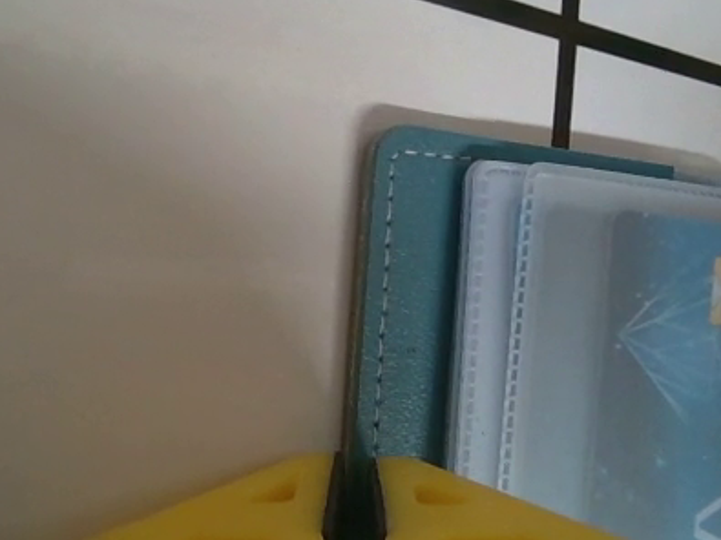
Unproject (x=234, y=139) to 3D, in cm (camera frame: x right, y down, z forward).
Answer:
(-1.5, -1.6, 8.6)

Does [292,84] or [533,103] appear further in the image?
[533,103]

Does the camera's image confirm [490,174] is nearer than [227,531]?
No

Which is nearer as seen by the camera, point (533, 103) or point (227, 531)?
point (227, 531)

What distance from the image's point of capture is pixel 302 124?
91 mm

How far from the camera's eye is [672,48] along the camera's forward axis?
0.126 m

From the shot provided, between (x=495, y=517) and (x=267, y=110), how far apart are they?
5.3cm

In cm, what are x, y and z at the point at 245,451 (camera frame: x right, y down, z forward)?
(-1.4, 2.2, 9.0)

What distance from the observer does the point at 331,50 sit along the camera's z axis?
0.092 m

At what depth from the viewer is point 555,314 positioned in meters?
0.101

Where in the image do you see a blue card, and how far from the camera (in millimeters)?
(681, 387), 113 millimeters

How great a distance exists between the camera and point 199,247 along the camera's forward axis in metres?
0.085

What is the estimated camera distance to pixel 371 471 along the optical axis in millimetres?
93

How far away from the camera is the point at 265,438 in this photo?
9.2 centimetres

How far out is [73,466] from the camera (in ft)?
0.263

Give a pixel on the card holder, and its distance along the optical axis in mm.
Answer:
(407, 314), 96 mm

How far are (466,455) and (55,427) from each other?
0.051 metres

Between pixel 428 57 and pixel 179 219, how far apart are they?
42 millimetres

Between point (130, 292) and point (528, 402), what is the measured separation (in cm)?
5.4
